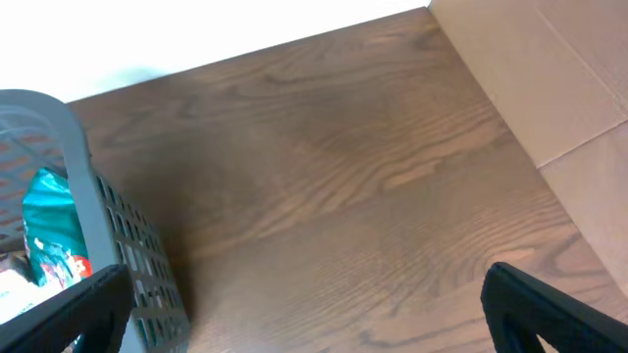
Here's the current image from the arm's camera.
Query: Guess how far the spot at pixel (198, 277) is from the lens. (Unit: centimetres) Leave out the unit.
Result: 47.6
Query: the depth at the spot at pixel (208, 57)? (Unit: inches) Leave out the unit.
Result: 23.9
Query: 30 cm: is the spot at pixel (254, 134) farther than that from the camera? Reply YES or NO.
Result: YES
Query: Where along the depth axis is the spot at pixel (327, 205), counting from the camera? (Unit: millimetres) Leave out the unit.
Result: 524
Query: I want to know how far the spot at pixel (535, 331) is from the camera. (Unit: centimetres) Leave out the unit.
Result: 7.8
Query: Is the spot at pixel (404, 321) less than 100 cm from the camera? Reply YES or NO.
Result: YES
